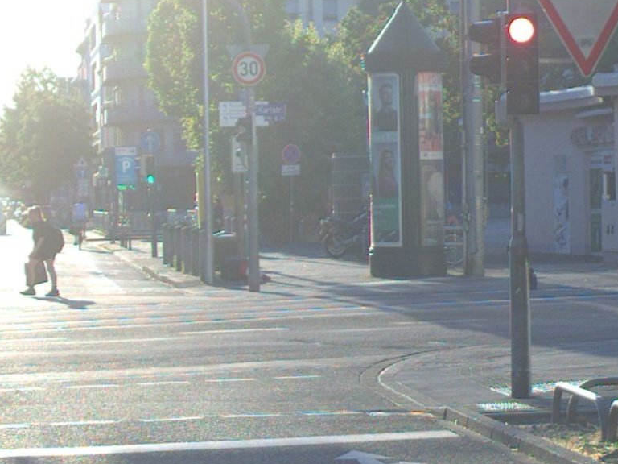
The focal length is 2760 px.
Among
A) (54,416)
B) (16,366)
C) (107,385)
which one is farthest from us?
(16,366)

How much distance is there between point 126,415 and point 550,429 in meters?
3.46

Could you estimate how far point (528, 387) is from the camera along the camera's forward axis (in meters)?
22.9

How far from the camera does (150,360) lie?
28.2 meters

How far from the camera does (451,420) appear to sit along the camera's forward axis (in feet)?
67.8

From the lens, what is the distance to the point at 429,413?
834 inches

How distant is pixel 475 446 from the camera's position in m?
18.3

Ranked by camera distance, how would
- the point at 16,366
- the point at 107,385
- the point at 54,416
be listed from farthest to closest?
the point at 16,366
the point at 107,385
the point at 54,416

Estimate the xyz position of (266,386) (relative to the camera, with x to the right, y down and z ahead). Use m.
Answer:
(-0.37, 1.35, 24.28)

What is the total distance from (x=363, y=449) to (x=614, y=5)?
5533mm

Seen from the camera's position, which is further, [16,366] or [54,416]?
[16,366]

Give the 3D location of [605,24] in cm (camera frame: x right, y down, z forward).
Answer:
(237, -164, 2196)

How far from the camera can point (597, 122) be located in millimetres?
67483

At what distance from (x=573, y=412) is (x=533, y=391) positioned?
2.79 m

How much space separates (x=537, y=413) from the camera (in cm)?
2003

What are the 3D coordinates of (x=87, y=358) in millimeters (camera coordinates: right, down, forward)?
(-2251, 1279, 28182)

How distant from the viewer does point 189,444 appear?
1838 cm

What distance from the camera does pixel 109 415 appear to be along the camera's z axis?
2086cm

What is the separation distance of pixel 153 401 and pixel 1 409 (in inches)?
57.1

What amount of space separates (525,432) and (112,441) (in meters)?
2.79

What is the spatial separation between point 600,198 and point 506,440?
4896 cm

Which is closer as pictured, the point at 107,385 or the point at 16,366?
the point at 107,385
